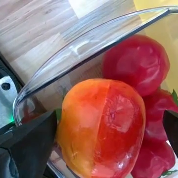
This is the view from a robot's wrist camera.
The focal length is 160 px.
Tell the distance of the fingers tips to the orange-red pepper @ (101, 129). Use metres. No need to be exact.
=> About 0.02 m straight-line.
